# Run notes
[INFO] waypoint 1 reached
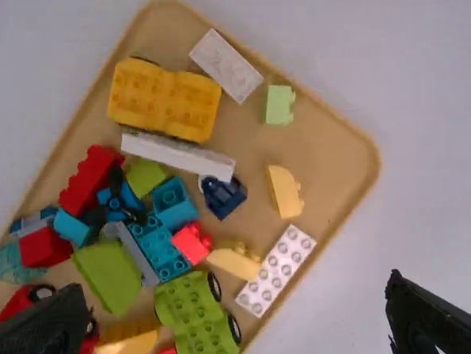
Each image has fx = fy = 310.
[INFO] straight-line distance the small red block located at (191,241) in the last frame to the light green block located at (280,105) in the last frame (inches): 6
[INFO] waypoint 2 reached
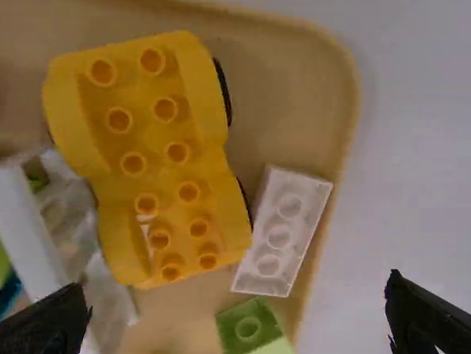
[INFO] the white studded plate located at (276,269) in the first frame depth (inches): 12
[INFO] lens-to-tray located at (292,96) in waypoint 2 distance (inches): 6
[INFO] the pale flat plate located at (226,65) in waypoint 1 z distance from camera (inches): 11
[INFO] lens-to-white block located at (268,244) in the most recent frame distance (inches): 6
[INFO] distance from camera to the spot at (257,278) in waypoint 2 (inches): 6
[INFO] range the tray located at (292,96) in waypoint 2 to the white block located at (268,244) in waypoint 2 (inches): 3
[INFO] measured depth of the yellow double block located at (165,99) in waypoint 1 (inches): 11
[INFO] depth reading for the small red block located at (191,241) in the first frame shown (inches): 11
